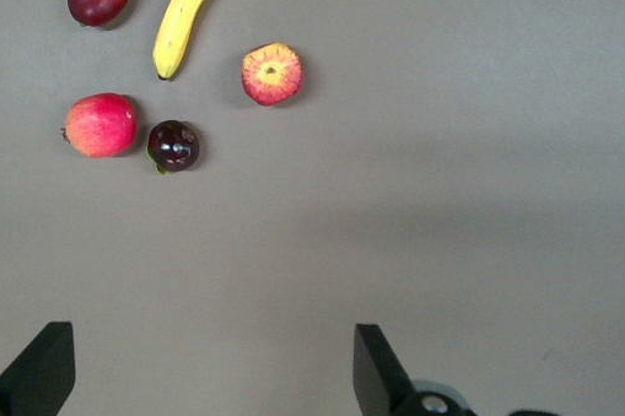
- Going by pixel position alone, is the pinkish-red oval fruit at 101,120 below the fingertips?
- no
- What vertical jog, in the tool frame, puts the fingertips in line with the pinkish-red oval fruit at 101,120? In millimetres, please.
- 83 mm up
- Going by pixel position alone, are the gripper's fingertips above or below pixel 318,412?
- above
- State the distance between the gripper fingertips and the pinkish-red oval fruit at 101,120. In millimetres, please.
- 403 mm
